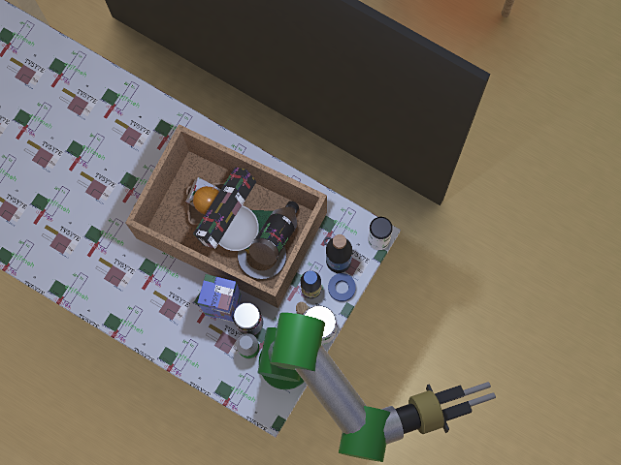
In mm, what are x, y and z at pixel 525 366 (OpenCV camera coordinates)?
(651, 407, 3858)

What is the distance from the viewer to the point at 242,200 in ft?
9.513

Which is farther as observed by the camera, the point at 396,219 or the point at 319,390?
the point at 396,219

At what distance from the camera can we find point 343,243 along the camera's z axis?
2.797 metres

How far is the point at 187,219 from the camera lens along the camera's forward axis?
120.00 inches

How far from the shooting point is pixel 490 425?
3821mm

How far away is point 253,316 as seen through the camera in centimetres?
288.0

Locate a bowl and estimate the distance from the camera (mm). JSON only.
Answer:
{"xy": [241, 231], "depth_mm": 2975}

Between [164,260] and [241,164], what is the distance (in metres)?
0.304

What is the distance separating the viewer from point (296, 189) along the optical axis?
2.917 metres

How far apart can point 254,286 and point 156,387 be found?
1.129 meters

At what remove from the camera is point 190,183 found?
3067mm

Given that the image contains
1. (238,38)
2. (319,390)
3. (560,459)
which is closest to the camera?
(319,390)

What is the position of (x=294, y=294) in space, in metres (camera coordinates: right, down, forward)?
(-0.038, 0.148, 3.009)

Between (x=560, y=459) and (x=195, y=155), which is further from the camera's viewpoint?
(x=560, y=459)

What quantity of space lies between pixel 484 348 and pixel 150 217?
51.14 inches

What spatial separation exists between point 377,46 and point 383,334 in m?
1.167

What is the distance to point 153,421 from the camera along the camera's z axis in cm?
383.7
